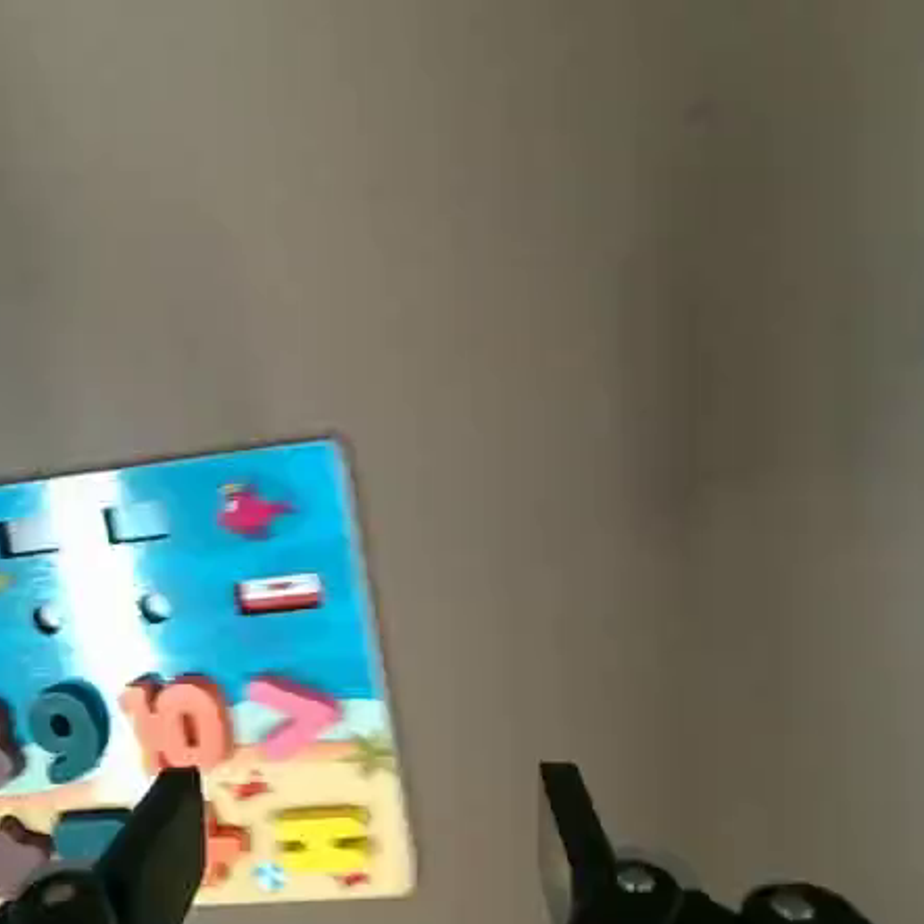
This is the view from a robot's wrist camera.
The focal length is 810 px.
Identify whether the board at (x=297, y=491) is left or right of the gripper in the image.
left
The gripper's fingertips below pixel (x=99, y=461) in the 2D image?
yes
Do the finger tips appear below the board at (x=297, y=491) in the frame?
yes
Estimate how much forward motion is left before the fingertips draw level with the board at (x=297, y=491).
13.6 cm
